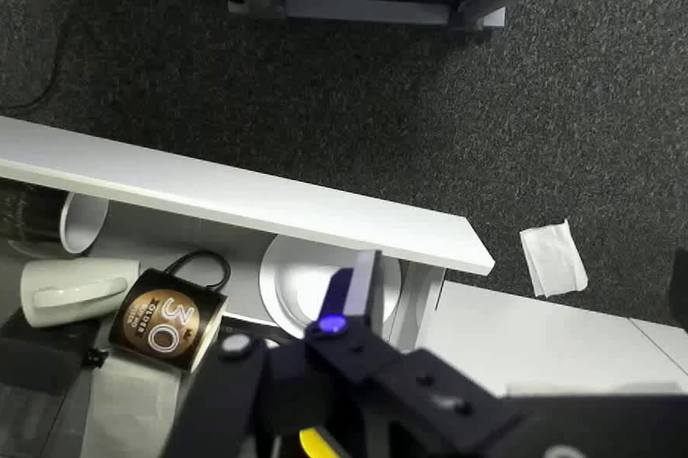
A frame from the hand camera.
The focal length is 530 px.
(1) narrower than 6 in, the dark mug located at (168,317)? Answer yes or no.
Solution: yes
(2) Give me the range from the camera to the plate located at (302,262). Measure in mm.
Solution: 588 mm or so.
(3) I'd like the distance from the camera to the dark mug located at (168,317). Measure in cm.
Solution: I'd estimate 54.4 cm.
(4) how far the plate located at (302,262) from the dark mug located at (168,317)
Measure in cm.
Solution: Roughly 14.4 cm in a straight line.
